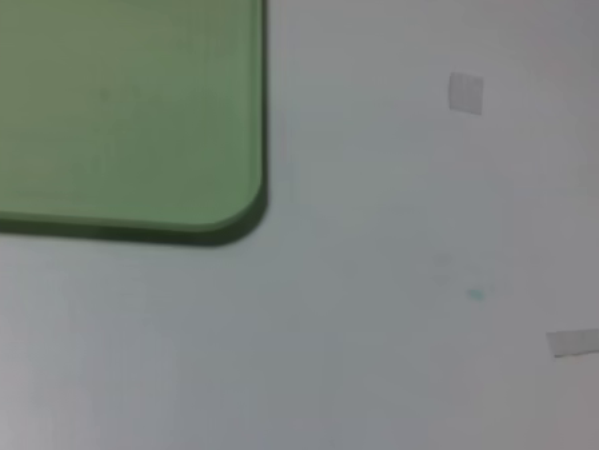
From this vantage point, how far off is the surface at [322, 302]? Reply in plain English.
It's roughly 40.4 cm from the lens.

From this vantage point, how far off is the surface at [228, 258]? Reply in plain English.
It's roughly 41.1 cm from the lens.

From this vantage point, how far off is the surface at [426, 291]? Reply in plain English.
It's roughly 41.6 cm from the lens.

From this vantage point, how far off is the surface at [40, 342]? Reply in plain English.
It's roughly 37.0 cm from the lens.

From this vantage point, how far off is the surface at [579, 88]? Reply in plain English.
It's roughly 51.3 cm from the lens.

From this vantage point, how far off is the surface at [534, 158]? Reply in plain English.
It's roughly 47.6 cm from the lens.

